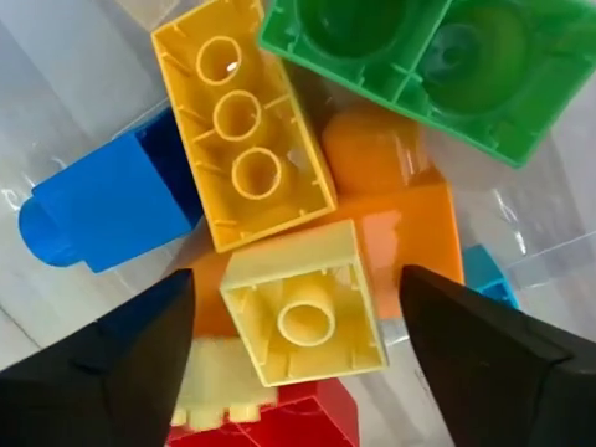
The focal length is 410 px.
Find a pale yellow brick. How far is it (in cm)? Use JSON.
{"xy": [301, 316], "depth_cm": 9.9}
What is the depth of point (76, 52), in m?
0.13
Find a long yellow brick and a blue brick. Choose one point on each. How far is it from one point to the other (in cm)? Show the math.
Long yellow brick: pixel (243, 118), depth ≈ 10.4 cm
Blue brick: pixel (103, 204), depth ≈ 11.0 cm
Difference in the image plane ≈ 4.4 cm
Depth difference = 11.0 - 10.4 = 0.6 cm
Distance = √(difference in the image plane² + depth difference²) = √(4.4² + 0.6²) = 4.4 cm
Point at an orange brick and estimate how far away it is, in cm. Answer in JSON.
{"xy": [401, 204], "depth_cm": 10.4}
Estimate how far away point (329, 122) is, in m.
0.12
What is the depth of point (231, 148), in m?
0.10
